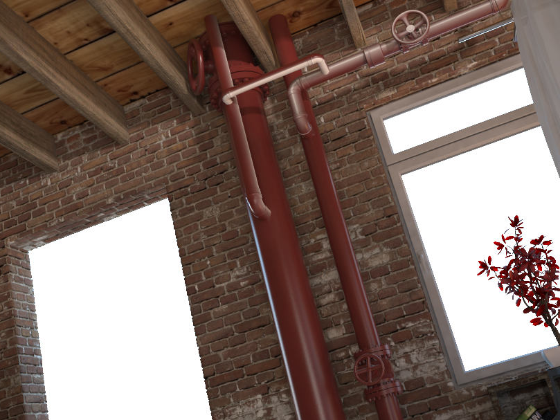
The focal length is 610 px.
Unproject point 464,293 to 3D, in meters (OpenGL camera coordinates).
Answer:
(1.05, -0.48, -3.41)

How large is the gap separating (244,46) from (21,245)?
7.17 feet

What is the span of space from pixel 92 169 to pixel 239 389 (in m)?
1.93

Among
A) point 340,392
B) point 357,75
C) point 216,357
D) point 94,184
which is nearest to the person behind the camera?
point 340,392

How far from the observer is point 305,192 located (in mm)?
3829

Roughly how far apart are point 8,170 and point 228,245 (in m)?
1.93

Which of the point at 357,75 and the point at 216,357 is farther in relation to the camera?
the point at 357,75

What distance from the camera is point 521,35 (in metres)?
2.09

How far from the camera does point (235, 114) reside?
360cm

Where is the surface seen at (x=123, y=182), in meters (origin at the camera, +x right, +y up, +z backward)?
(-1.08, 0.19, -4.29)

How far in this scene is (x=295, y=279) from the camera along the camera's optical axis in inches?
133

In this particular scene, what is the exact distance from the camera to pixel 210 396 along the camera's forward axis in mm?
3625

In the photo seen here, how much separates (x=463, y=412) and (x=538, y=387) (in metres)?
0.41

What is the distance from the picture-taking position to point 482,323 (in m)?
3.33

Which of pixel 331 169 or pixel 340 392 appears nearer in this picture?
pixel 340 392

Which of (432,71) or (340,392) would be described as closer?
(340,392)

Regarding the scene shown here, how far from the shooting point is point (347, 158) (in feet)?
12.5

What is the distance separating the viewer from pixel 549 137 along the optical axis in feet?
6.89

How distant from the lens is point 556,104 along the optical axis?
1913mm

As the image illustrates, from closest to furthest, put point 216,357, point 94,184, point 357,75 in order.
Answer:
1. point 216,357
2. point 357,75
3. point 94,184

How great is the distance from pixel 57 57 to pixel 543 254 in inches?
121

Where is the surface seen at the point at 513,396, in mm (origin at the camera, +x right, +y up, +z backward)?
(1227, -973, -3084)

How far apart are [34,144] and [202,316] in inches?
67.8
